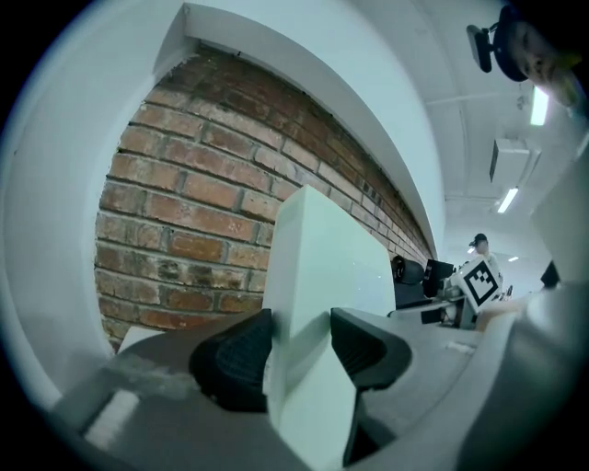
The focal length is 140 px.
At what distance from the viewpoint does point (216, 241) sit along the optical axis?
26.2cm

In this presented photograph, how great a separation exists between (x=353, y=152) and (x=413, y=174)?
29.4 centimetres

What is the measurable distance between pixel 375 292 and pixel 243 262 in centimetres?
26.5

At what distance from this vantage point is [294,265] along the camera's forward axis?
3.93 inches

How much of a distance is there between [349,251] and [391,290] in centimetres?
10.3

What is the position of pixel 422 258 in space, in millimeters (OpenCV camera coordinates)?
(1634, 243, 1467)

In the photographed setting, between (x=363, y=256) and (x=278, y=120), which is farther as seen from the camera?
(x=278, y=120)

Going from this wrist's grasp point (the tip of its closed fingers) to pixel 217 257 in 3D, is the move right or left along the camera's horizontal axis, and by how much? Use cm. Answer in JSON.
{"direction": "left", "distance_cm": 17.9}

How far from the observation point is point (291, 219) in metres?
0.115

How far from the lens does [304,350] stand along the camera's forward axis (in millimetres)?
82

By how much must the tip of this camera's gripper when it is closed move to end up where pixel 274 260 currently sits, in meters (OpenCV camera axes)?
(-0.028, -0.036, 0.001)

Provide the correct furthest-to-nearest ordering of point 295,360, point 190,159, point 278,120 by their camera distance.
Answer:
point 278,120
point 190,159
point 295,360

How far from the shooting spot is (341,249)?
12.1cm

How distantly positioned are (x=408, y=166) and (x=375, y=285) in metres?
0.561

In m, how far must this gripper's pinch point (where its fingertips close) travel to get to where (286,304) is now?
0.024

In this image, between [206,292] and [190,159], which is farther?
[206,292]

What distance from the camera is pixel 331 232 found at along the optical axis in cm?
11.9

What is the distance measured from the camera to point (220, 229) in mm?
264

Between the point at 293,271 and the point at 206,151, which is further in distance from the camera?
the point at 206,151

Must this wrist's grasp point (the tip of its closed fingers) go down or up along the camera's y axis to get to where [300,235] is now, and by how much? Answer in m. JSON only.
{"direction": "up", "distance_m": 0.056}

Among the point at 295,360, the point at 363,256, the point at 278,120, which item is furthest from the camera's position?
the point at 278,120

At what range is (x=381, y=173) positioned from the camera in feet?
1.896

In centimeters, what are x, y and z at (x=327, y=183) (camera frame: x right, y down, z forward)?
(8.7, -17.3, 40.5)

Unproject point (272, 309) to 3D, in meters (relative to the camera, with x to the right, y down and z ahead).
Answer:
(-0.020, 0.054, 0.099)

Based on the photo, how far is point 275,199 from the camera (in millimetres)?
323

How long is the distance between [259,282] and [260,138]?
1.145ft

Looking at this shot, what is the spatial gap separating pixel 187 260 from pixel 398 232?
1.017 meters
